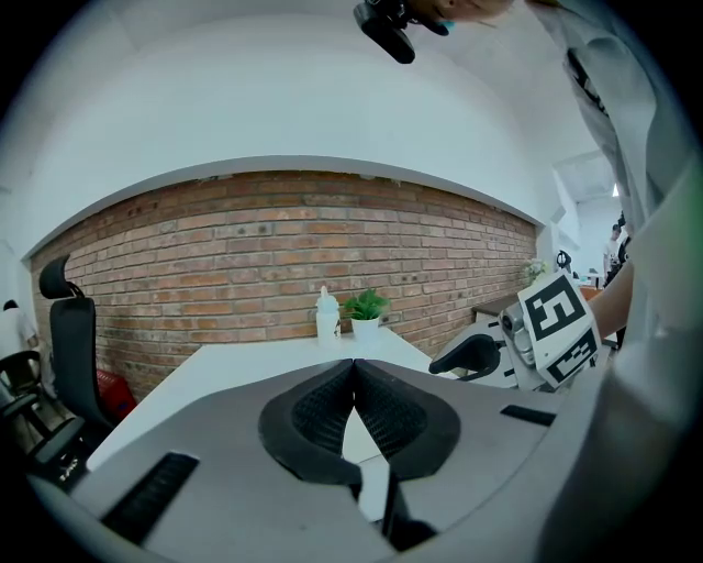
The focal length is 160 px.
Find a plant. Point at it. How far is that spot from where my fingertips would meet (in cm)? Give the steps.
Where the fingertips would meet: pixel (362, 355), depth ≈ 11.0 cm
Plant: pixel (365, 308), depth ≈ 58.9 cm
Forward = object depth - fingertip depth = 58.9 - 11.0 = 47.9 cm
Right of the fingertips ≈ 4.3 cm
Down from the fingertips ≈ 5.0 cm
Distance = √(forward² + right² + down²) = √(47.9² + 4.3² + 5.0²) = 48.4 cm
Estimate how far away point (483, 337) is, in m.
0.17
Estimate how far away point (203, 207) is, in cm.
52.2
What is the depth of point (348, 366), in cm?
10.3
